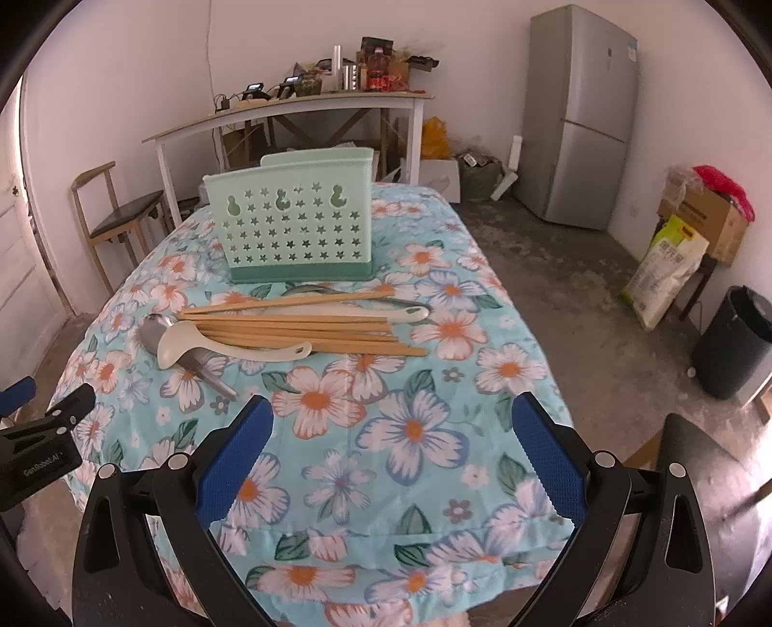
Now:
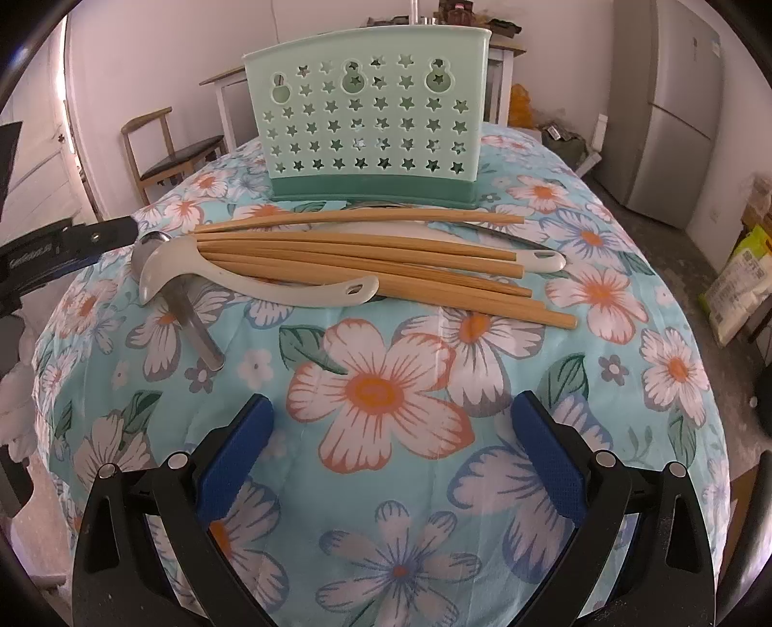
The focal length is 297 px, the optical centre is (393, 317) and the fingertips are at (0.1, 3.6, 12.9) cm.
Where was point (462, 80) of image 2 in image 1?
[354, 198]
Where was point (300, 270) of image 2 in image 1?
[266, 340]
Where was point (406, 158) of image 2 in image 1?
[322, 252]
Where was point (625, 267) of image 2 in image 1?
[476, 306]
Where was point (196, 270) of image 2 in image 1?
[202, 345]
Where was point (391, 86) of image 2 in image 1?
[308, 205]
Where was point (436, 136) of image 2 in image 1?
[340, 236]
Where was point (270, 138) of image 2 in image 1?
[228, 239]
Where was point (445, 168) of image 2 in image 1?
[348, 255]
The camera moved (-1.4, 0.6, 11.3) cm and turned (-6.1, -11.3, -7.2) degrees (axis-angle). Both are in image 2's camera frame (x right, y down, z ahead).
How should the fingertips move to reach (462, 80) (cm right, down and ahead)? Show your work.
Match in image 1: (354, 198)
Lens distortion: too large to triangulate
Depth ≈ 13.9 cm
Right of the camera ≈ 4.3 cm
Down from the camera ≈ -15.0 cm
Offset = (right, down, depth) - fingertips = (4.3, -15.0, 13.9) - (0.1, 3.6, 12.9) = (4.2, -18.6, 1.0) cm
Between the fingers? no
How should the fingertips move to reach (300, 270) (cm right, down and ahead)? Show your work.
Match in image 1: (266, 340)
Lens distortion: too large to triangulate
Depth ≈ 14.2 cm
Right of the camera ≈ -4.6 cm
Down from the camera ≈ -2.4 cm
Offset = (right, down, depth) - fingertips = (-4.6, -2.4, 14.2) - (0.1, 3.6, 12.9) = (-4.7, -6.0, 1.3) cm
Between the fingers? no
